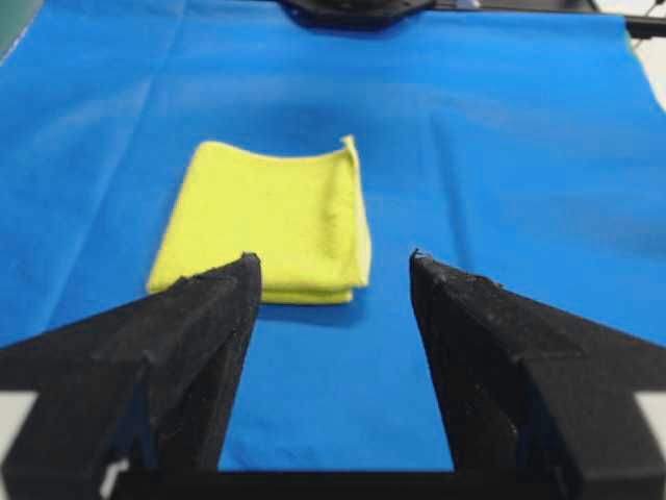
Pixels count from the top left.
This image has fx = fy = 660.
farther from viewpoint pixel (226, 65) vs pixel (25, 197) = pixel (226, 65)
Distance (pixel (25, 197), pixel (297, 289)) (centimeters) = 24.5
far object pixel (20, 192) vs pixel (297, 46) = pixel (297, 46)
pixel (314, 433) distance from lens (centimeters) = 38.9
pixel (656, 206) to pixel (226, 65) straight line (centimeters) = 42.8
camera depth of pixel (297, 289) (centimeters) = 44.9
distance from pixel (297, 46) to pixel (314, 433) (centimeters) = 45.9
